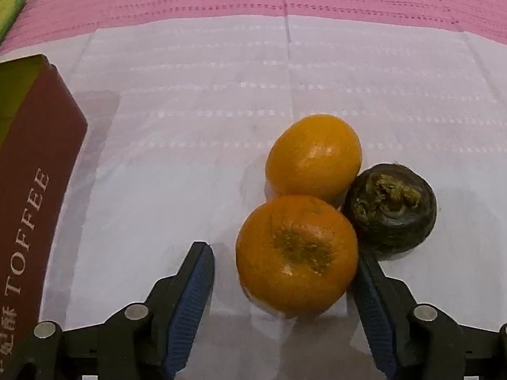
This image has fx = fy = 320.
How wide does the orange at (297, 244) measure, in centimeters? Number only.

4.0

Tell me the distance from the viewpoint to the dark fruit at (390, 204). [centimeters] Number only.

11.5

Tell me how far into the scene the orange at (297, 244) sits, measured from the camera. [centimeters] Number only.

9.6

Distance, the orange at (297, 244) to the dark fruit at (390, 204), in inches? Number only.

1.6

